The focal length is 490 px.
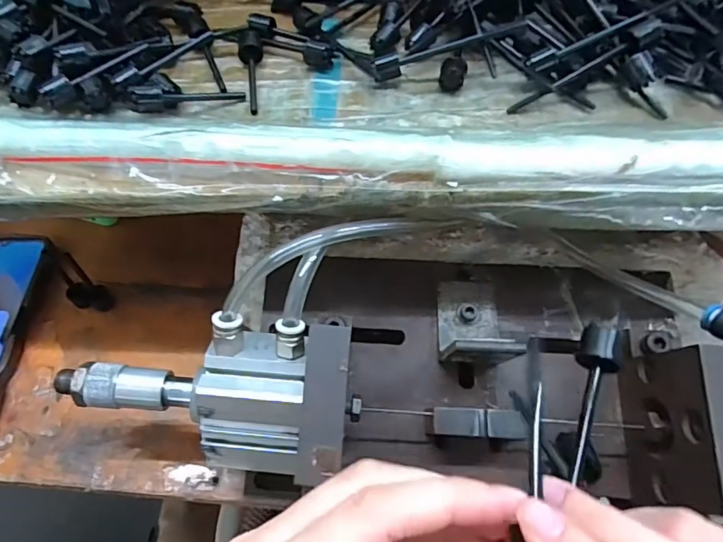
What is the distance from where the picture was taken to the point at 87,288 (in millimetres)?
337

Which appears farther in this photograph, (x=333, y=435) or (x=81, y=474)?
(x=81, y=474)

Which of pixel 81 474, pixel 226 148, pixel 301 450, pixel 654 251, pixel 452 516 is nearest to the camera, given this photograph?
pixel 452 516

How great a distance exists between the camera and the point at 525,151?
23.8cm

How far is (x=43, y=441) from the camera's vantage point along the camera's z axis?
0.970ft

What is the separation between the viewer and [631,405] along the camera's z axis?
0.281 m

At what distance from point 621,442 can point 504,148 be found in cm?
17.7

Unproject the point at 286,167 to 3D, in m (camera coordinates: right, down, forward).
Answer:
(-0.037, -0.051, 0.237)

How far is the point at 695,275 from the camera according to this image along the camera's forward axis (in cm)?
33.1

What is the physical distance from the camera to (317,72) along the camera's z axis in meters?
0.297

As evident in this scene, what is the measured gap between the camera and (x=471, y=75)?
0.302 metres

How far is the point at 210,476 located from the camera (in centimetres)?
29.1

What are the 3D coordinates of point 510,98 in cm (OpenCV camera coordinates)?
(8.5, -9.9, 28.9)

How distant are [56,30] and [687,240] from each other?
1.361ft

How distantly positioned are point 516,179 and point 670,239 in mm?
164

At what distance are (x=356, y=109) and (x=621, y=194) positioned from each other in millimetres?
143

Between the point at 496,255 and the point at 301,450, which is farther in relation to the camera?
the point at 496,255

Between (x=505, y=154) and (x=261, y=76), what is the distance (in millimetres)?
154

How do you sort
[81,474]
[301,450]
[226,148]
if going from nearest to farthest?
[301,450]
[226,148]
[81,474]

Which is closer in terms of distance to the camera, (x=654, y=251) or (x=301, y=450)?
(x=301, y=450)

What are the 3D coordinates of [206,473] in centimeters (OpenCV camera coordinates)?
(-9.6, 12.4, 29.2)

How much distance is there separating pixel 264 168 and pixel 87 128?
9.8cm

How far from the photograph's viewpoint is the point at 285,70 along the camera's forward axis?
29.8cm
